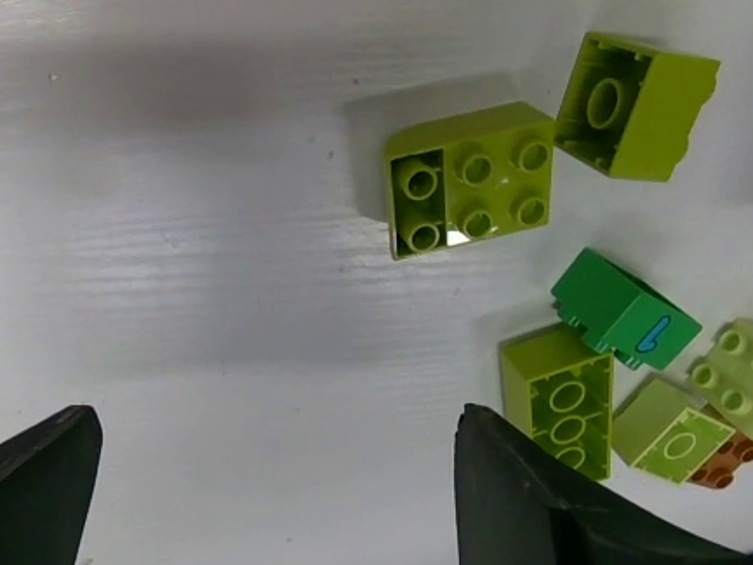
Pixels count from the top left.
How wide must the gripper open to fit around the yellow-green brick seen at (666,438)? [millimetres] 38 millimeters
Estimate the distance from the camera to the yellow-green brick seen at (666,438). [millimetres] 259 millimeters
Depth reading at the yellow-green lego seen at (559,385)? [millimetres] 232 millimeters
